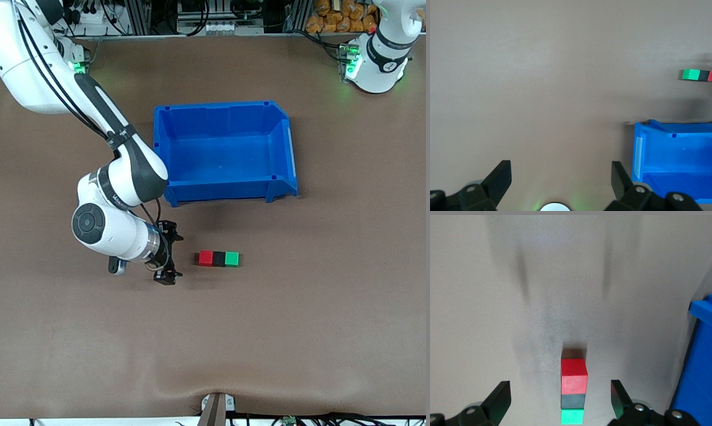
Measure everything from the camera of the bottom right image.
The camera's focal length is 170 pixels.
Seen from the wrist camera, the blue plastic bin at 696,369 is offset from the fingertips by 19.2 centimetres to the right.
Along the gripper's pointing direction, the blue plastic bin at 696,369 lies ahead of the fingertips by 7.7 centimetres.
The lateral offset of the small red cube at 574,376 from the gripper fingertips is 1.4 centimetres to the right.
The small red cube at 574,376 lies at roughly 22.2 centimetres from the camera.
